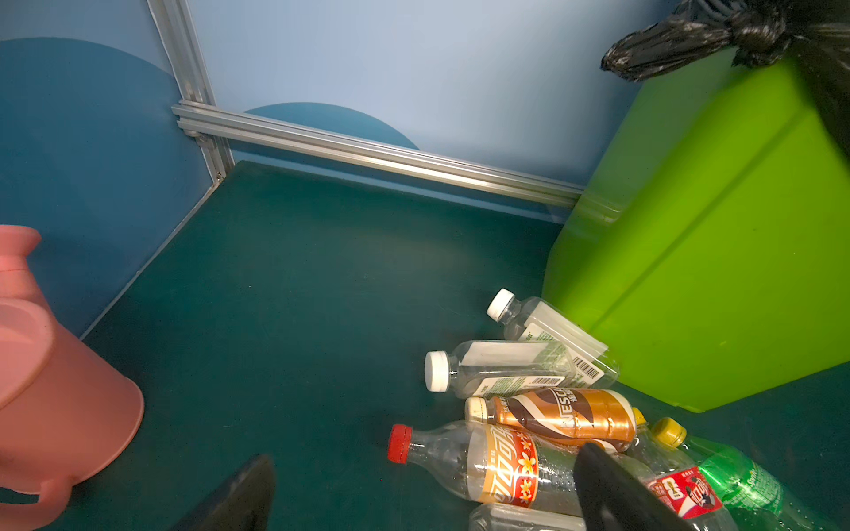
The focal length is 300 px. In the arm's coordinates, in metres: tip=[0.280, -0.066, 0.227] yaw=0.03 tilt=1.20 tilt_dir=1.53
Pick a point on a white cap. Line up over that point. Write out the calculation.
White cap: at (435, 358)
Going straight down, the gripper lands at: (366, 528)
Error right in the picture ≈ 0.052 m
Error up in the picture ≈ 0.124 m
Picture right, in the arm's axes = (cos(yaw), sin(yaw)) = (cos(0.03), sin(0.03)) = (1.000, 0.030)
Picture up, in the arm's axes = (-sin(yaw), cos(yaw)) = (-0.030, 1.000)
Move = error right * picture right + error up * picture up = 0.052 * (1.000, 0.030) + 0.124 * (-0.030, 1.000) = (0.048, 0.126) m
Goal = tip + move = (0.280, -0.066) + (0.048, 0.126) = (0.328, 0.060) m
Length of the move = sqrt(0.048^2 + 0.126^2) = 0.135 m
Lined up before the move (within 0.02 m)? 0.135 >= 0.02, so no
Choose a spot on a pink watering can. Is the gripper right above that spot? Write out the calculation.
Pink watering can: at (72, 408)
Going straight down, the gripper lands at: (366, 528)
Error right in the picture ≈ -0.215 m
Error up in the picture ≈ 0.055 m
Picture right, in the arm's axes = (cos(yaw), sin(yaw)) = (cos(0.03), sin(0.03)) = (1.000, 0.030)
Picture up, in the arm's axes = (-sin(yaw), cos(yaw)) = (-0.030, 1.000)
Move = error right * picture right + error up * picture up = -0.215 * (1.000, 0.030) + 0.055 * (-0.030, 1.000) = (-0.217, 0.049) m
Goal = tip + move = (0.280, -0.066) + (-0.217, 0.049) = (0.063, -0.017) m
Length of the move = sqrt((-0.217)^2 + 0.049^2) = 0.222 m
Lined up (within 0.02 m)? 0.222 >= 0.02, so no
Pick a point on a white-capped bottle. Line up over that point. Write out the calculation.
White-capped bottle: at (532, 321)
Going straight down, the gripper lands at: (366, 528)
Error right in the picture ≈ 0.168 m
Error up in the picture ≈ 0.174 m
Picture right, in the arm's axes = (cos(yaw), sin(yaw)) = (cos(0.03), sin(0.03)) = (1.000, 0.030)
Picture up, in the arm's axes = (-sin(yaw), cos(yaw)) = (-0.030, 1.000)
Move = error right * picture right + error up * picture up = 0.168 * (1.000, 0.030) + 0.174 * (-0.030, 1.000) = (0.163, 0.179) m
Goal = tip + move = (0.280, -0.066) + (0.163, 0.179) = (0.443, 0.113) m
Length of the move = sqrt(0.163^2 + 0.179^2) = 0.242 m
Lined up before the move (within 0.02 m)? 0.242 >= 0.02, so no
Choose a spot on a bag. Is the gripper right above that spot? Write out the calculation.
Bag: at (771, 28)
Going straight down, the gripper lands at: (366, 528)
Error right in the picture ≈ 0.168 m
Error up in the picture ≈ 0.172 m
Picture right, in the arm's axes = (cos(yaw), sin(yaw)) = (cos(0.03), sin(0.03)) = (1.000, 0.030)
Picture up, in the arm's axes = (-sin(yaw), cos(yaw)) = (-0.030, 1.000)
Move = error right * picture right + error up * picture up = 0.168 * (1.000, 0.030) + 0.172 * (-0.030, 1.000) = (0.163, 0.177) m
Goal = tip + move = (0.280, -0.066) + (0.163, 0.177) = (0.443, 0.111) m
Length of the move = sqrt(0.163^2 + 0.177^2) = 0.241 m
Lined up (within 0.02 m)? 0.241 >= 0.02, so no
